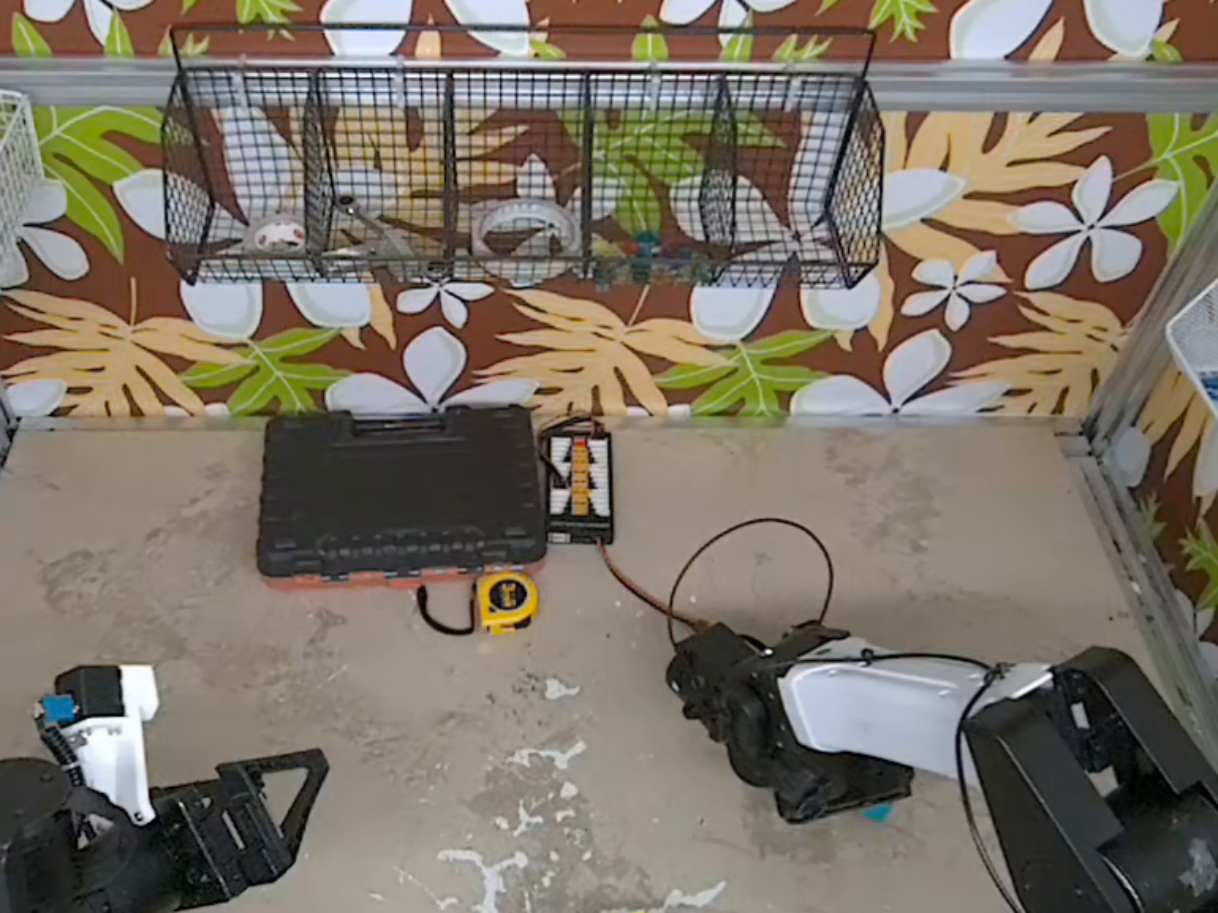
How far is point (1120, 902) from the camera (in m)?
0.514
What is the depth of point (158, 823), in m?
0.629
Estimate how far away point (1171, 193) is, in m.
1.055
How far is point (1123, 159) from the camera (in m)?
1.024
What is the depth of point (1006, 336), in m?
1.186
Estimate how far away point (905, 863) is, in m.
0.929
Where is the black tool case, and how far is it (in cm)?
(404, 492), 113.3 cm
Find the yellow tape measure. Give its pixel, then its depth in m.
(508, 598), 1.057 m
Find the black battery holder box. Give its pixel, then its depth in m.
(579, 465), 1.168 m
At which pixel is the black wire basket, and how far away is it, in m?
(692, 155), 0.982 m
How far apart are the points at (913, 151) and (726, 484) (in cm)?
35.6
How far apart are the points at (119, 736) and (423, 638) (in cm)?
44.2
